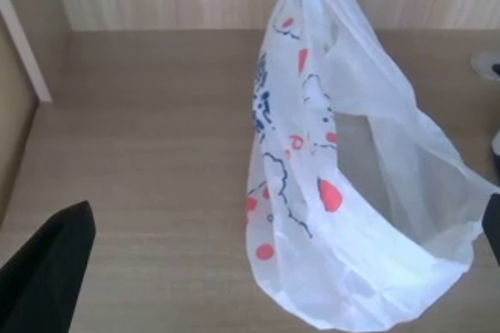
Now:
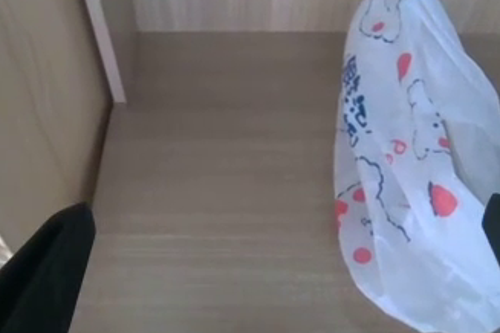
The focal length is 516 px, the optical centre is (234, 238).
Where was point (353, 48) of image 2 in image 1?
[267, 44]
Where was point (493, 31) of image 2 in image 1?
[426, 27]
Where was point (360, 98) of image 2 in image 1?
[265, 94]
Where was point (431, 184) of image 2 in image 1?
[319, 179]
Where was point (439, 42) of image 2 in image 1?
[356, 38]
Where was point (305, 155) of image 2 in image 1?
[226, 152]
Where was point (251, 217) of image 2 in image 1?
[166, 215]
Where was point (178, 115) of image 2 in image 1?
[103, 114]
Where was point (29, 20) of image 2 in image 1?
out of view
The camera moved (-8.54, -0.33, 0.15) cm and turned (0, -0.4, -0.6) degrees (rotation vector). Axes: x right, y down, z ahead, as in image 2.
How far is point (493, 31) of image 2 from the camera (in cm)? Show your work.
Match in image 1: (426, 27)
Lens distortion: small
Corrected for the turn = (426, 27) rotated by (0, 0.4, 0.6) degrees = (432, 28)
Shift in x = 432 - 493 = -61 px
Pixels from centre = 432 - 234 = 198 px
Depth = (focal length * move right - pixels from centre * move ahead) / shift = (516 * (-8.54) - 198 * 0.15) / (-61) = (-4406.64 - 29.7) / (-61) = -4436.34 / (-61) = 72.7 cm
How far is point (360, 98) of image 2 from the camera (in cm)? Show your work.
Match in image 1: (265, 94)
Lens distortion: small
Corrected for the turn = (265, 94) rotated by (0, 0.4, 0.6) degrees = (270, 94)
Shift in x = 270 - 360 = -90 px
Pixels from centre = 270 - 234 = 36 px
Depth = (focal length * move right - pixels from centre * move ahead) / shift = (516 * (-8.54) - 36 * 0.15) / (-90) = (-4406.64 - 5.4) / (-90) = -4412.04 / (-90) = 49.0 cm
